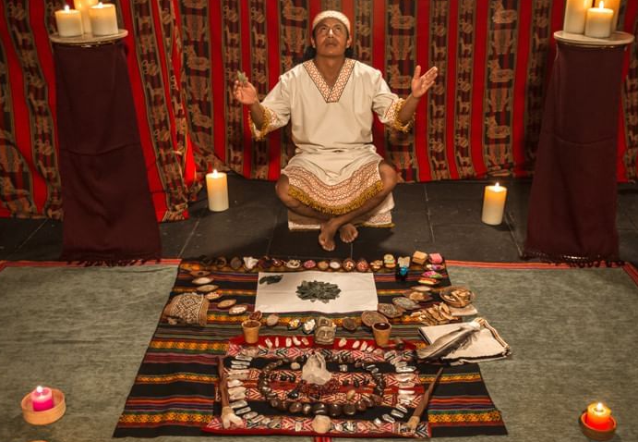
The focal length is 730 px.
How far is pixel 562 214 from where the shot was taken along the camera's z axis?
11.3 feet

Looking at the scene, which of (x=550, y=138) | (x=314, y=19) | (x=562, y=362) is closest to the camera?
(x=562, y=362)

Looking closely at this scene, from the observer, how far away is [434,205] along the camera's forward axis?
165 inches

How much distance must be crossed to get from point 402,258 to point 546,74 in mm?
1754

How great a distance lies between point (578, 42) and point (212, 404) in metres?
2.08

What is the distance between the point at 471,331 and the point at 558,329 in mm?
396

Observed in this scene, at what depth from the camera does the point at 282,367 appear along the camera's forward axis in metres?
2.67

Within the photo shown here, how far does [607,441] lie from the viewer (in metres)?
2.33

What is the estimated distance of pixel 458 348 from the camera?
8.99ft

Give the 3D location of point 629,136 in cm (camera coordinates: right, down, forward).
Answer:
(190, -52, 443)

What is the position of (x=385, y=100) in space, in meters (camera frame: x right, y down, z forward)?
(0.34, -0.62, 3.78)

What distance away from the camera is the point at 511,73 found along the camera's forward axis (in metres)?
4.39

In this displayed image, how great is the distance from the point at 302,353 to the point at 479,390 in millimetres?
668

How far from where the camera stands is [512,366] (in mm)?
2708

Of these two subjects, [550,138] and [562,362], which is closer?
[562,362]

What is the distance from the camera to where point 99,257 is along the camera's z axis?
3.51 m

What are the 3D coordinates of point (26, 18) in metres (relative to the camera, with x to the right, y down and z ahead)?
(-1.46, -1.01, 3.72)

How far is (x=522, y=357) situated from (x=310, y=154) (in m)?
1.64

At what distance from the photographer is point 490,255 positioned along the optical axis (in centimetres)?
358

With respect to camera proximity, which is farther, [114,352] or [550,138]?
[550,138]

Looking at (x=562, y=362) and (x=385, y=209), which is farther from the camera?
(x=385, y=209)

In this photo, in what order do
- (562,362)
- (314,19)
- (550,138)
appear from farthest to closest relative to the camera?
(314,19)
(550,138)
(562,362)

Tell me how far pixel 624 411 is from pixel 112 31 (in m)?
2.53
